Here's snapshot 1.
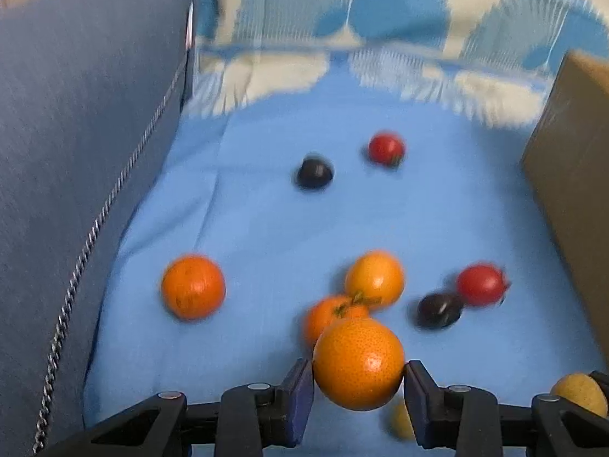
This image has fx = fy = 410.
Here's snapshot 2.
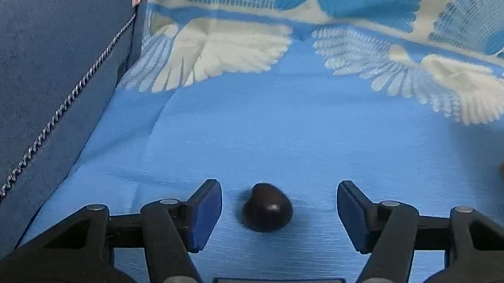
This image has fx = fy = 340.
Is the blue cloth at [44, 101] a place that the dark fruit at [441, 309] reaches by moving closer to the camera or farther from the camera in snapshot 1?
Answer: closer
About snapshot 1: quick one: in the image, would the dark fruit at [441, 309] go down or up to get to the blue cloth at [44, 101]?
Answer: up
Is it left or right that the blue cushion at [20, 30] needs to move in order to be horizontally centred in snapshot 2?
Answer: right
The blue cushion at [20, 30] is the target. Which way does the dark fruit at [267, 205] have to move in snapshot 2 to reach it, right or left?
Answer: left
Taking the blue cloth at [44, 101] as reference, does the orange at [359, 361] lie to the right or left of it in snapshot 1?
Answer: right
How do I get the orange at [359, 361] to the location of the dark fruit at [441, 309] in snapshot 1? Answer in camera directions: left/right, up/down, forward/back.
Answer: right by 0.050 metres, up by 0.009 metres, forward by 0.105 metres
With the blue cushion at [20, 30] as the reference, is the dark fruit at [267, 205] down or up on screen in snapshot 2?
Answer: down
